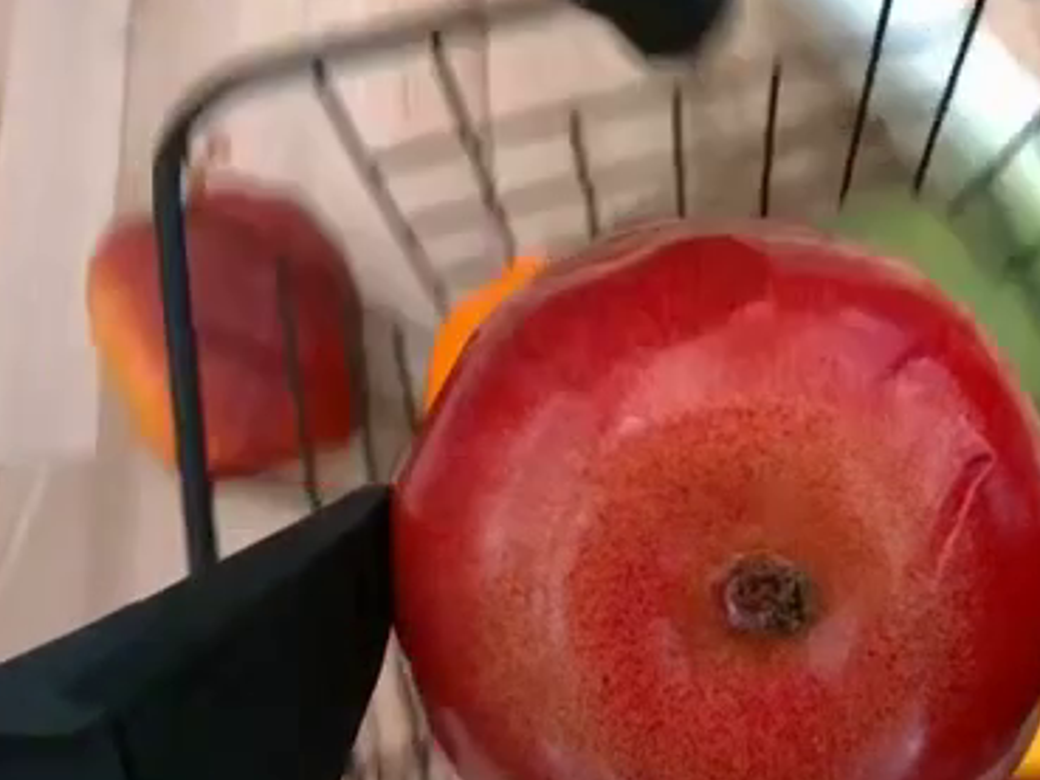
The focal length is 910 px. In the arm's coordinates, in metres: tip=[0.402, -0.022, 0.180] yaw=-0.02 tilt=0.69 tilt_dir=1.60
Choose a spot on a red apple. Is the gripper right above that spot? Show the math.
Red apple: pixel (731, 567)
Spot straight below the gripper: (741, 518)
Offset right in the picture ≈ -0.003 m
Offset up in the picture ≈ -0.009 m
Picture right, in the arm's axes = (cos(yaw), sin(yaw)) = (cos(-0.02), sin(-0.02)) = (1.000, -0.020)
Picture up, in the arm's axes = (-sin(yaw), cos(yaw)) = (0.020, 1.000)
Move = offset right × picture right + offset up × picture up = -0.003 × (1.000, -0.020) + (-0.009) × (0.020, 1.000) = (-0.003, -0.009) m
Target = tip + move = (0.402, -0.022) + (-0.003, -0.009) = (0.399, -0.031) m
Distance to move = √((-0.003)² + (-0.009)²) = 0.009 m
Lined up (within 0.02 m)? 0.009 < 0.02, so yes
